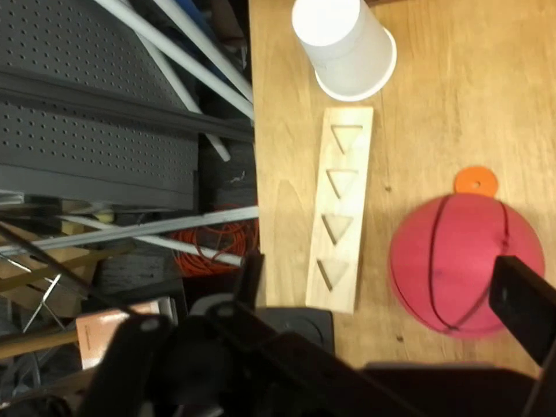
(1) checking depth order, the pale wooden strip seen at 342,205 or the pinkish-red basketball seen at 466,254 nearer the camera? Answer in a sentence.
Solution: Comparing the pale wooden strip seen at 342,205 with the pinkish-red basketball seen at 466,254, the nearer to the camera is the pinkish-red basketball.
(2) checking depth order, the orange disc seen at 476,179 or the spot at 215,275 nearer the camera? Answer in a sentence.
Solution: Comparing the orange disc seen at 476,179 with the spot at 215,275, the nearer to the camera is the orange disc seen at 476,179.
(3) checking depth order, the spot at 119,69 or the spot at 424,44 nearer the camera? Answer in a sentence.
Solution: Comparing the spot at 119,69 with the spot at 424,44, the nearer to the camera is the spot at 424,44.
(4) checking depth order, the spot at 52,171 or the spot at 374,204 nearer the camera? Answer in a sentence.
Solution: Comparing the spot at 52,171 with the spot at 374,204, the nearer to the camera is the spot at 374,204.
